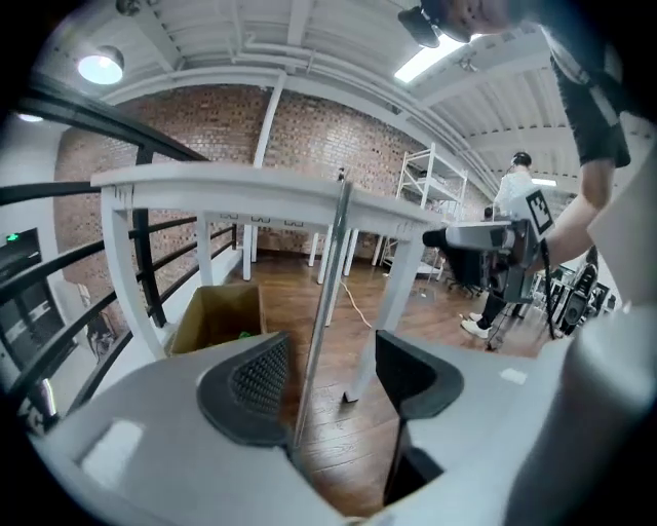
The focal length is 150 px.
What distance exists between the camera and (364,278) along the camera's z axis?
1874 millimetres

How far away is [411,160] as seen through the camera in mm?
2049

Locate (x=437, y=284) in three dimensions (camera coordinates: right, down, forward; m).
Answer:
(1.699, 0.379, 2.177)

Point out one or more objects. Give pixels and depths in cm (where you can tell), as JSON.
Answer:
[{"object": "cardboard box", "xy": [216, 314], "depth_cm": 63.9}, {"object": "handle", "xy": [331, 278]}]

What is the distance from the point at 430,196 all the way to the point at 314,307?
8.349 feet

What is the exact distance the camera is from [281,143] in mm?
1612

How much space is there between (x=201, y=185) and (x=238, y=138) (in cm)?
207.1

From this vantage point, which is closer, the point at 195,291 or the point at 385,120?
the point at 195,291

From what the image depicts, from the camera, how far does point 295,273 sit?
5.341ft

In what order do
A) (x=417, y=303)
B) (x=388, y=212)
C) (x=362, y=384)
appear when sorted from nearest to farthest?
(x=388, y=212) → (x=362, y=384) → (x=417, y=303)

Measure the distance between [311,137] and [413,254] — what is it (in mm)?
2120

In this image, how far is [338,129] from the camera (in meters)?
1.740

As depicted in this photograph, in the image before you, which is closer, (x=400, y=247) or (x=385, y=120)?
(x=400, y=247)

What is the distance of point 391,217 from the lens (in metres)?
0.297

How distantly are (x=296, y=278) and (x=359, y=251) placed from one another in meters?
1.253

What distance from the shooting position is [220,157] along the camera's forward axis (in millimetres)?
1444

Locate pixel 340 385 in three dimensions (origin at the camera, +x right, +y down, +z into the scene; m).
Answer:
(0.040, 0.548, 0.568)

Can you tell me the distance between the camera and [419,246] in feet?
1.111
